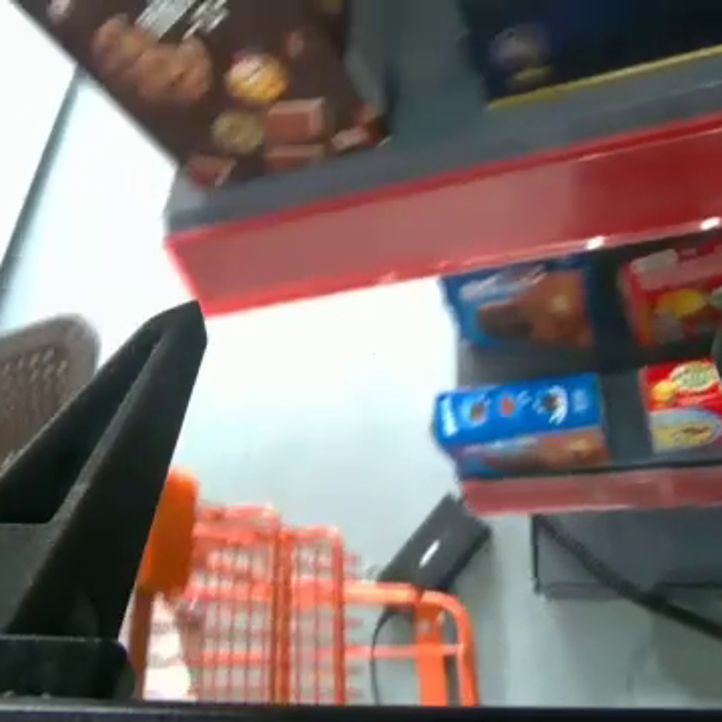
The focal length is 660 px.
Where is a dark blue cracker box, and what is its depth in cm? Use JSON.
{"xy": [542, 43], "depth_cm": 20.6}
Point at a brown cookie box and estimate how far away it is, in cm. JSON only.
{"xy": [227, 79], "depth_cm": 21.7}
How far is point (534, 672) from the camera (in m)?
0.902
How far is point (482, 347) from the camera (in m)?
0.624
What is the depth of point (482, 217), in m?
0.234
